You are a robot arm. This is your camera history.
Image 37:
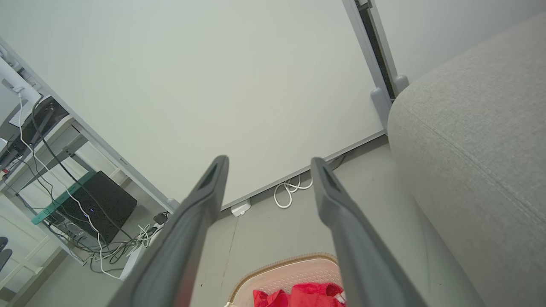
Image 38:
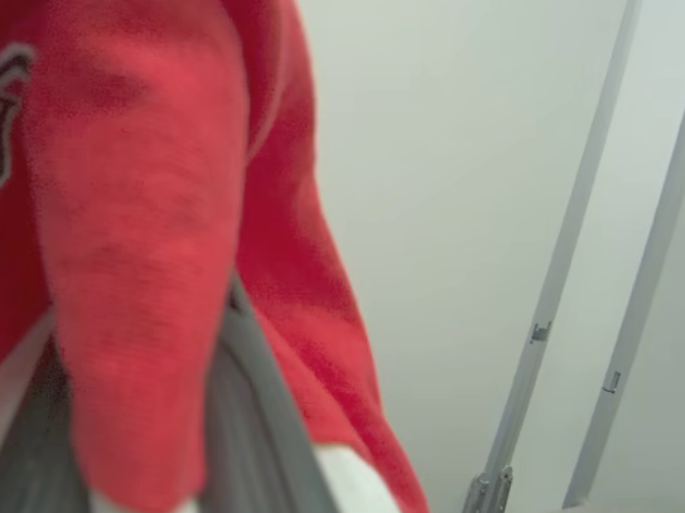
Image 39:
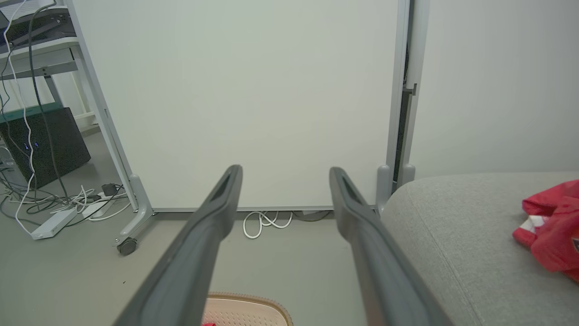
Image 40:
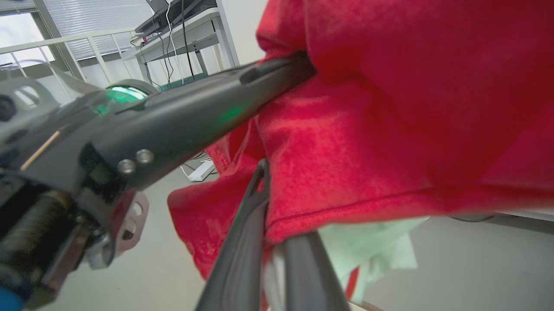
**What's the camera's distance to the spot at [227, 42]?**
Depth: 77.4 cm.

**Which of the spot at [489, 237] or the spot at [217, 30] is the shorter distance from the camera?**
That's the spot at [489, 237].

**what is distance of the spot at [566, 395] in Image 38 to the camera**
Roughly 125.8 cm.

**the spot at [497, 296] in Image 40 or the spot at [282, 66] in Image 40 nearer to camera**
Closer: the spot at [282, 66] in Image 40

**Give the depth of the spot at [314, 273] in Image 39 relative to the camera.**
Maybe 68.3 cm.

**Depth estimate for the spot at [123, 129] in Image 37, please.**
Roughly 79.0 cm from the viewpoint.

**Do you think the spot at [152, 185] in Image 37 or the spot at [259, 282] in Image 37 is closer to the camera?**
The spot at [259, 282] in Image 37 is the nearer one.

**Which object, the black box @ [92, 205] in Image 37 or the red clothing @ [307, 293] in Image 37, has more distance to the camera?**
I'd go with the black box.

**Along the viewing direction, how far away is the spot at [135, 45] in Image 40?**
I'd estimate 132.6 cm.

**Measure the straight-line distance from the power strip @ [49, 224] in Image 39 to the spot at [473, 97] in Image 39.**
Looks like 178.5 cm.

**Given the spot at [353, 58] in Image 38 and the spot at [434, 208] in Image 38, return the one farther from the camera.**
The spot at [434, 208] in Image 38 sits farther back.

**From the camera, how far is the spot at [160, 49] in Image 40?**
The depth is 116.3 cm.

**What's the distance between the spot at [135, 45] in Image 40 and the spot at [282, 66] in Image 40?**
About 165.6 cm.

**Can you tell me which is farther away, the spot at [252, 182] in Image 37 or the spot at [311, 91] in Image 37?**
The spot at [252, 182] in Image 37 is more distant.

